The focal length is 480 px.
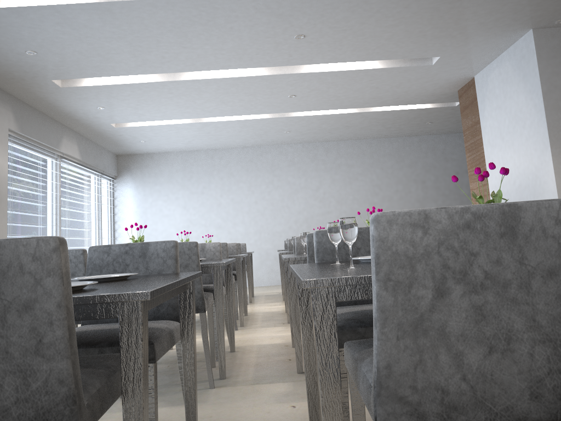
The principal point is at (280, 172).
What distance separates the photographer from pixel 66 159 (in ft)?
22.1

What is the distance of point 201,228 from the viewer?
8619mm

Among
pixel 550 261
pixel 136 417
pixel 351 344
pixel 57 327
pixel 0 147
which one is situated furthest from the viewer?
pixel 0 147

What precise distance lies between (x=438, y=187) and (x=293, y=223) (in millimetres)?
2703

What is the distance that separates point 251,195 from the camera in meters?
8.72

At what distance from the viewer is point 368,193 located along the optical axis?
876cm

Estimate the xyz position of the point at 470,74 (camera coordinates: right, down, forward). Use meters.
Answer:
(2.21, -1.13, 5.63)

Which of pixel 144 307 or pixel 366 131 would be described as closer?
pixel 144 307

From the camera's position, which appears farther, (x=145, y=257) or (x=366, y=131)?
(x=366, y=131)

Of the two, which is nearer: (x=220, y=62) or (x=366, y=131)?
(x=220, y=62)

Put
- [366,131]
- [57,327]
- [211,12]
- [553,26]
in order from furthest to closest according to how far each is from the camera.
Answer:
[366,131], [553,26], [211,12], [57,327]

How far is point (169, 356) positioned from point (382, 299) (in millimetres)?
2847

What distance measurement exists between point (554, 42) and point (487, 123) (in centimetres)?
122

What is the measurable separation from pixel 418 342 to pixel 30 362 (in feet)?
2.33

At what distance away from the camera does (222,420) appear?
2.03 metres

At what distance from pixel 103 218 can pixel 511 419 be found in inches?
325

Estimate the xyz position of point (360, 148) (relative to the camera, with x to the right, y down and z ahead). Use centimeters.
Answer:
(147, -44, 888)

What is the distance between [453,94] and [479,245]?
5956 mm

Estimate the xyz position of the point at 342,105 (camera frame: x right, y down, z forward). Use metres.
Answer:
(0.84, -0.90, 6.55)

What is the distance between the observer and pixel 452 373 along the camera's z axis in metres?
0.85

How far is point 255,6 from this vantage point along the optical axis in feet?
12.0

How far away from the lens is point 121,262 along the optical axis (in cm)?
196

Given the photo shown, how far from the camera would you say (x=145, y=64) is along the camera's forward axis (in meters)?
4.64
